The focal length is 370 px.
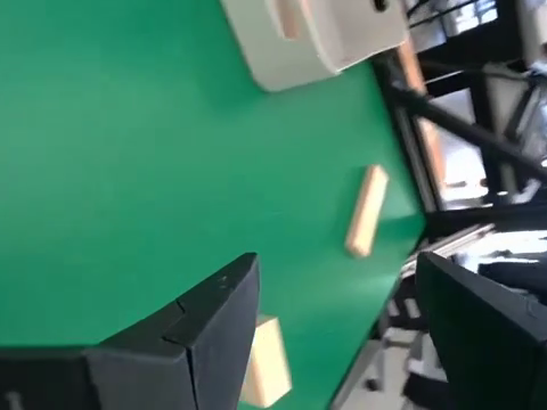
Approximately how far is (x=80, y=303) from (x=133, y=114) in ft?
0.415

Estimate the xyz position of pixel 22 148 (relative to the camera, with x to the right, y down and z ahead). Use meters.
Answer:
(-0.138, -0.031, 0.213)

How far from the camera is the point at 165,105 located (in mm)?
278

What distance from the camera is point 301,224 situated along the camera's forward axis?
0.373 metres

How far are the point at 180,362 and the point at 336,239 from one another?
366 mm

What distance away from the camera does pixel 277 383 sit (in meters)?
0.285

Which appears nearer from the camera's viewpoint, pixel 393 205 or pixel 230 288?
pixel 230 288

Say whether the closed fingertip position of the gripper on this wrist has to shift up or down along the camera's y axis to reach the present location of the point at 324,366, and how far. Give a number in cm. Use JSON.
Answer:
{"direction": "down", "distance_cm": 14.8}

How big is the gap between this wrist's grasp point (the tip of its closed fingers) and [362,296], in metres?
0.354

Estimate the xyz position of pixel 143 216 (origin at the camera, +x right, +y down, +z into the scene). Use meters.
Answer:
(-0.088, 0.008, 0.259)

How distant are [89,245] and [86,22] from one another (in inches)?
5.56

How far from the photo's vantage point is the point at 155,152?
0.883ft

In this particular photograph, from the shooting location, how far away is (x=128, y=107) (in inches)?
10.16

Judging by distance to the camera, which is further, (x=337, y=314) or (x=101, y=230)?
(x=337, y=314)

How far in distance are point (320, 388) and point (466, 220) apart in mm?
337

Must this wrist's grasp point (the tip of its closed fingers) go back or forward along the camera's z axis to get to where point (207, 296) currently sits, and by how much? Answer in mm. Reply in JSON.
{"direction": "back", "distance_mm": 31}

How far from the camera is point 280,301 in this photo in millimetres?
343

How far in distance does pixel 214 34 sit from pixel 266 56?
0.153ft

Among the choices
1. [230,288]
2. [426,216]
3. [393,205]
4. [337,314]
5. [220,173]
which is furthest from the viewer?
[426,216]

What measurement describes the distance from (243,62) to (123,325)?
0.775 feet

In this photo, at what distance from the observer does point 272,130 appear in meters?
0.355

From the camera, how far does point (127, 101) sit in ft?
0.845

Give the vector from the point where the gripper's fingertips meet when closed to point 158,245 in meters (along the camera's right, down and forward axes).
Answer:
(-0.099, 0.008, 0.157)

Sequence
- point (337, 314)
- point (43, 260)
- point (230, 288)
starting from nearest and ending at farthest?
1. point (230, 288)
2. point (43, 260)
3. point (337, 314)

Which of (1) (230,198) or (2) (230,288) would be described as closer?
(2) (230,288)

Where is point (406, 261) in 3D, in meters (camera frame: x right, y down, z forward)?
(0.194, 0.082, 0.523)

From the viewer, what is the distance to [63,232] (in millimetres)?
224
